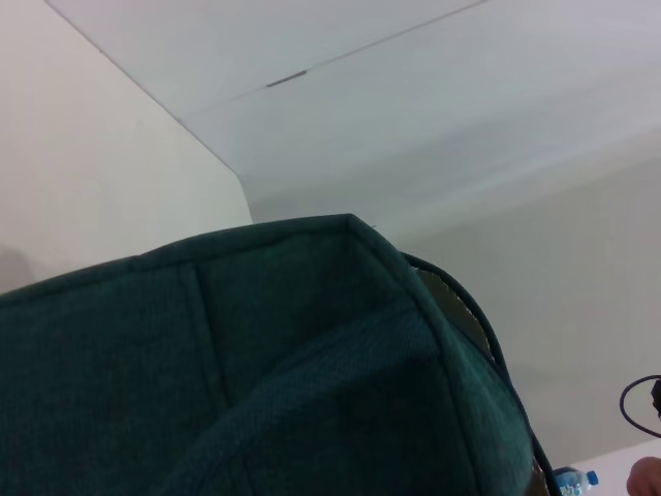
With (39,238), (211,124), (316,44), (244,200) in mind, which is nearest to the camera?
(39,238)

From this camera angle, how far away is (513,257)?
4.915ft

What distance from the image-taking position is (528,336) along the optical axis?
1485 millimetres

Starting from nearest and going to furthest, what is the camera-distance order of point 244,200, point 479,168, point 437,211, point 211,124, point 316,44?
point 316,44
point 211,124
point 244,200
point 479,168
point 437,211

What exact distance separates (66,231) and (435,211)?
1024 mm

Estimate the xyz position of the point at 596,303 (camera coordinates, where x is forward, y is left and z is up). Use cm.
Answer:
(145.6, -62.4, -12.0)

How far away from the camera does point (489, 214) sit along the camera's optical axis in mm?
1491

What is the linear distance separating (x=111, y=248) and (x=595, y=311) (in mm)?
1289

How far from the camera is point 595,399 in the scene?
1452mm

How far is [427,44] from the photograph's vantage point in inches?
25.21

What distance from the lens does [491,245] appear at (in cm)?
150.9

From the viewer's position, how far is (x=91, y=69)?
1.644 feet

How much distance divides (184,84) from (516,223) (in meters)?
1.072

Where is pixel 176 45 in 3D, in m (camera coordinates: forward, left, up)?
(0.546, 0.127, 0.177)

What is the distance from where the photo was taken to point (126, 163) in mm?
507

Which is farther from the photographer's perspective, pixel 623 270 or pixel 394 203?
pixel 623 270

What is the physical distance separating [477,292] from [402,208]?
394 mm

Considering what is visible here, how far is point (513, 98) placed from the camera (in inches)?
32.61

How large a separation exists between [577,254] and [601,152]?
0.340 metres

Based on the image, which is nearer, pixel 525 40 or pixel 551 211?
pixel 525 40

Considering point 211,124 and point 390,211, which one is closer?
point 211,124

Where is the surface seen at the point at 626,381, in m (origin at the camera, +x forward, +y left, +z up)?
(1.440, -0.684, -0.297)

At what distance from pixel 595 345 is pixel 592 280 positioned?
149mm
